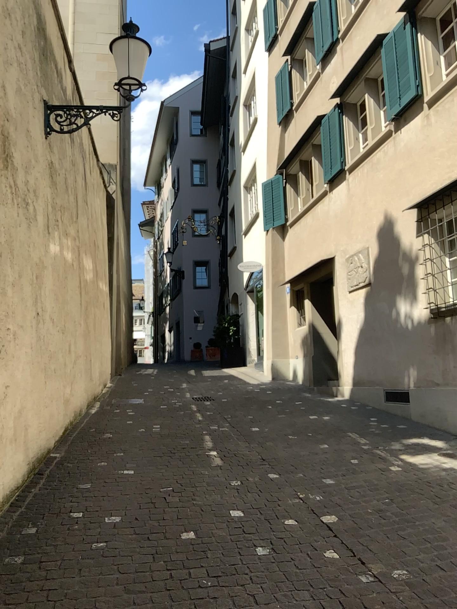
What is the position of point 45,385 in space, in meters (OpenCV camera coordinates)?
(-1.70, 0.76, 4.70)

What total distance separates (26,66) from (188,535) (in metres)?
4.32

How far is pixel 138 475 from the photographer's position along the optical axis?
4473mm

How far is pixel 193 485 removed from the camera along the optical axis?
4.28m

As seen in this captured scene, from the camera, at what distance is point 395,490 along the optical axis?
4.16 meters

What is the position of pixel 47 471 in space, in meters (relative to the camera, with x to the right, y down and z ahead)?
(-1.60, 1.48, 4.48)

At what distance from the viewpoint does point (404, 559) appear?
3051mm

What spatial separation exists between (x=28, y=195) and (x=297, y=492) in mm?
3438

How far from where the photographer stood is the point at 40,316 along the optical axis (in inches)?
185

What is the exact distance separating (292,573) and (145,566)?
2.76ft

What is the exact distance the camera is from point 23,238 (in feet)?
14.4

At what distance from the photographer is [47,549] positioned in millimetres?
3100

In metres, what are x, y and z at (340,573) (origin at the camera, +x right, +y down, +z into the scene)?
(0.63, 1.54, 2.89)

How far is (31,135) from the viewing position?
469 centimetres

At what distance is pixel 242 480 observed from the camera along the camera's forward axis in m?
4.41
